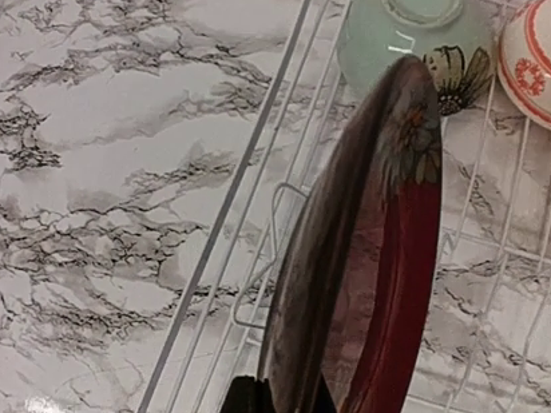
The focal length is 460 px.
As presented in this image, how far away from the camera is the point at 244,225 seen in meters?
0.34

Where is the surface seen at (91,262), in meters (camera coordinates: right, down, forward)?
(-0.150, 0.048, 0.356)

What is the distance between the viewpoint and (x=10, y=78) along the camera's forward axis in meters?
0.42

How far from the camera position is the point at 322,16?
1.187ft

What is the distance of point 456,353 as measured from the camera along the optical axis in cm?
29.0

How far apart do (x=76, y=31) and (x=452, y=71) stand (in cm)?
35.9

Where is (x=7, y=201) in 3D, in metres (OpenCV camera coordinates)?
(-0.254, 0.000, 0.387)

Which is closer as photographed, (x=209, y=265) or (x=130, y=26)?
(x=209, y=265)

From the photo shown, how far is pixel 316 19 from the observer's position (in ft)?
1.17

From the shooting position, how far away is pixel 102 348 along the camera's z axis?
1.110 ft

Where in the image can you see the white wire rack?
[246,165]

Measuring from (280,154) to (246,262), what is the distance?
84mm

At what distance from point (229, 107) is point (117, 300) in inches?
6.99

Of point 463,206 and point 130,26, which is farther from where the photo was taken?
point 130,26

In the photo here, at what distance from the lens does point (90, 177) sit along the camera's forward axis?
0.37 metres

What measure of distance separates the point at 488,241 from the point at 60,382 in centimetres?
35.1

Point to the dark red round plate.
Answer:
[380,243]

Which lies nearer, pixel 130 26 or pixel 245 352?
pixel 245 352

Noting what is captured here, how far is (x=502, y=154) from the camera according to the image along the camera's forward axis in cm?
31.0
